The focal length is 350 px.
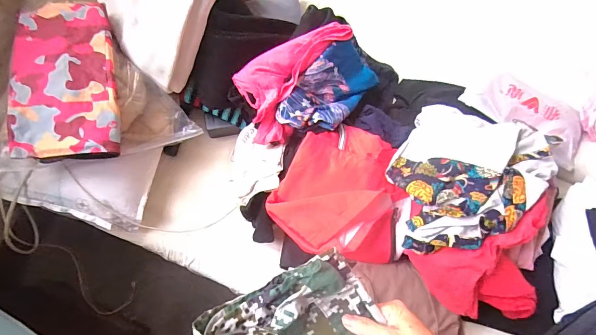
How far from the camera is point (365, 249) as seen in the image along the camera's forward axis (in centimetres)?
65.2

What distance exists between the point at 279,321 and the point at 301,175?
12.14 inches

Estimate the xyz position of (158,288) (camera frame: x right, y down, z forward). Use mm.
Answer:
(-471, 409, 1178)

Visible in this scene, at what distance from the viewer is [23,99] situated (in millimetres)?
651

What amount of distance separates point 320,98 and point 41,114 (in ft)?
1.734

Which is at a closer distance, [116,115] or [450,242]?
[450,242]

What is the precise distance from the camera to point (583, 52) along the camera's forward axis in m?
0.893

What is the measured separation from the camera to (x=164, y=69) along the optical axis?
70.7 centimetres

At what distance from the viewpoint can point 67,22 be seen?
0.688 meters

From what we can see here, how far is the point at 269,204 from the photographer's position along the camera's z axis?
648mm

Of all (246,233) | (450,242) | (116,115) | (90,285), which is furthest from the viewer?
(90,285)

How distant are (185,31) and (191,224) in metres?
0.416

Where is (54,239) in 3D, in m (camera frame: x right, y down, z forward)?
(-0.741, 0.218, 1.066)

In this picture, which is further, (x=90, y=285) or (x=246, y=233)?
(x=90, y=285)

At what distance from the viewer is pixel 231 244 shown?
79.8cm

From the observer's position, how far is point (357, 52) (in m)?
0.766

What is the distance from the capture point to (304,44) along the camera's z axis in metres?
0.700

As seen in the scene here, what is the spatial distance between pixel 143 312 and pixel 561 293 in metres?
1.170

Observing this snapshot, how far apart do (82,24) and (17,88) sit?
172 mm

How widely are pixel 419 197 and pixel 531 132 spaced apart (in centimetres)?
24.4

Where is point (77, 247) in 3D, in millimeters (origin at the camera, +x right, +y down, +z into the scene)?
(-688, 249, 1089)

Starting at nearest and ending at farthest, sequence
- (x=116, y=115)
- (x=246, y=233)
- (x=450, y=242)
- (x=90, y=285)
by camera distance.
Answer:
(x=450, y=242) → (x=116, y=115) → (x=246, y=233) → (x=90, y=285)
